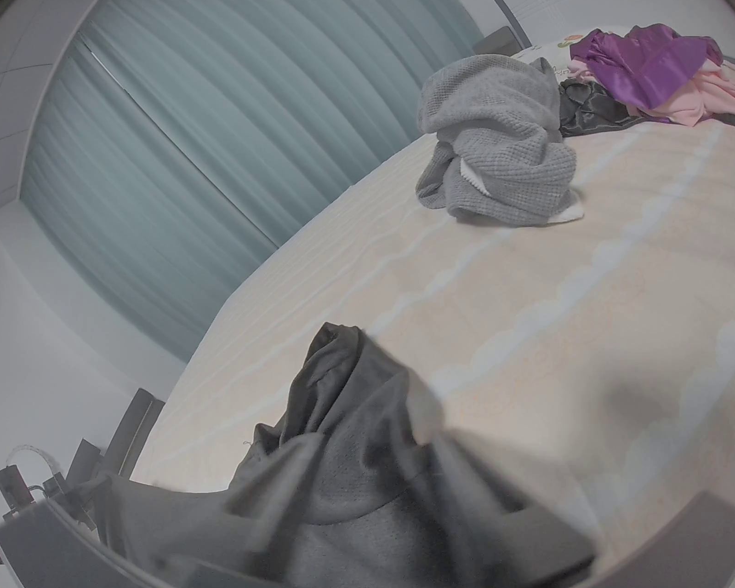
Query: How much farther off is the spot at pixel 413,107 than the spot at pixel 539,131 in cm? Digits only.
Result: 94.1
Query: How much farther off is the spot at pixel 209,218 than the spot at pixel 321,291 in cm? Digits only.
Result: 97.2
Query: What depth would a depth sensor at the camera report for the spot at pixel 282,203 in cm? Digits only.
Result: 129.0
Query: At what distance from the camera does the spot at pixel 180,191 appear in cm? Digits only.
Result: 116.7
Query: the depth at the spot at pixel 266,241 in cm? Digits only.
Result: 140.1
